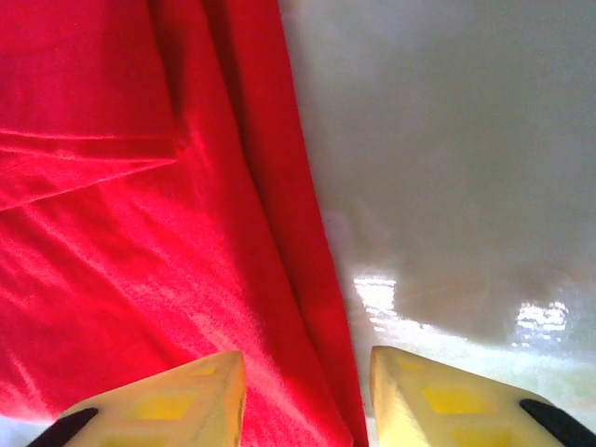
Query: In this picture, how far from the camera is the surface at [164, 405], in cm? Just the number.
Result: 7.0
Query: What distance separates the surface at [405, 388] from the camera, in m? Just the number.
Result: 0.069
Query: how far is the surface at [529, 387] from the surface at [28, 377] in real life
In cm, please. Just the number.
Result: 19.9
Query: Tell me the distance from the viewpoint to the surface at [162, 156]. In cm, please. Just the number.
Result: 9.2
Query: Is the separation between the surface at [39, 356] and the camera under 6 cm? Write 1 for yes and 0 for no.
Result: 0
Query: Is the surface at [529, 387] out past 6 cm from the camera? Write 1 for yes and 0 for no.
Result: 1
